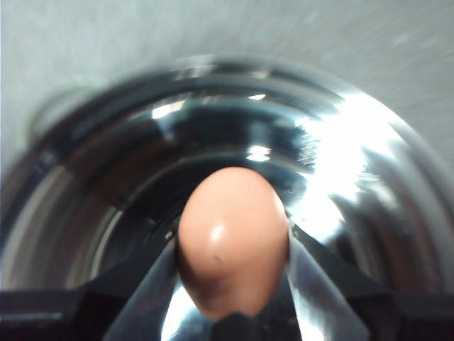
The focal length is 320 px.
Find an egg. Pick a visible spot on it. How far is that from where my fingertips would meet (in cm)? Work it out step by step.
Where the fingertips would meet: at (232, 231), depth ≈ 13.4 cm
Egg: at (232, 248), depth ≈ 10.0 cm
Forward = object depth - fingertip depth = 10.0 - 13.4 = -3.4 cm
Right of the fingertips ≈ 0.0 cm
Down from the fingertips ≈ -0.1 cm
Distance = √(forward² + right² + down²) = √((-3.4)² + 0.0² + (-0.1)²) = 3.4 cm
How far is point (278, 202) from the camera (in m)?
0.122
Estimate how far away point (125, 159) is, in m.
0.222
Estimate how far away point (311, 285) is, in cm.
9.8
